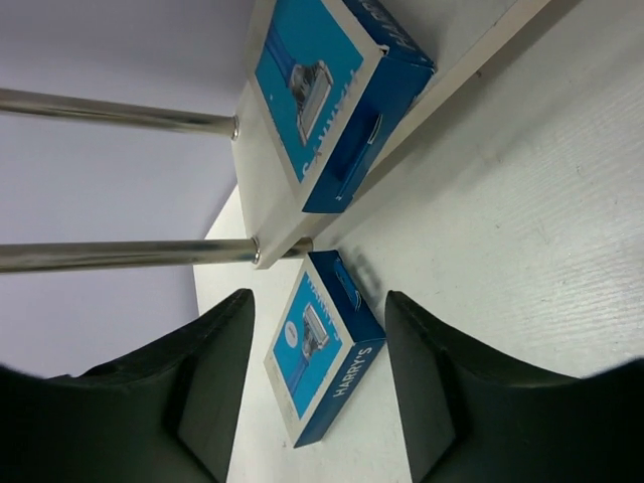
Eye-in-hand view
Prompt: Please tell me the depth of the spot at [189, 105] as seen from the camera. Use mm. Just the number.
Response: 490

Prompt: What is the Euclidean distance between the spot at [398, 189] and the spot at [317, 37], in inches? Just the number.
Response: 5.3

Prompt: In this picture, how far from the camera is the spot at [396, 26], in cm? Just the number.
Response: 21.8

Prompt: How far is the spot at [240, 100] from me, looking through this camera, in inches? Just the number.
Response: 18.0

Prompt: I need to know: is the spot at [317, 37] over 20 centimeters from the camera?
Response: yes

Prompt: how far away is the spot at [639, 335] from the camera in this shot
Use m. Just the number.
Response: 0.180

